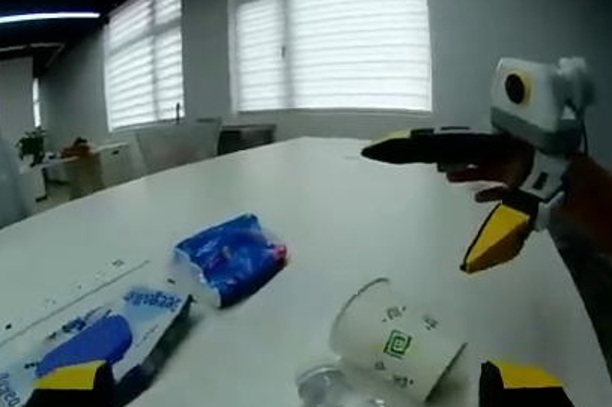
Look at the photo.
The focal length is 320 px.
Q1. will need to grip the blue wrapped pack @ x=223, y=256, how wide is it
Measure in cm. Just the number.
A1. 8.7

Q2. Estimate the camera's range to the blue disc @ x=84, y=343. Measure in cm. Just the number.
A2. 21.8

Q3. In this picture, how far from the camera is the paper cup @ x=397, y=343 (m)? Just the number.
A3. 0.180

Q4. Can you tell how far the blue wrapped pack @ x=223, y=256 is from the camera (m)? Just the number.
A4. 0.336

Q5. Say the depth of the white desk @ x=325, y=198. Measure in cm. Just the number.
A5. 65.4

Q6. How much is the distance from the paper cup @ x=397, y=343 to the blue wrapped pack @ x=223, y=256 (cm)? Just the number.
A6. 21.6

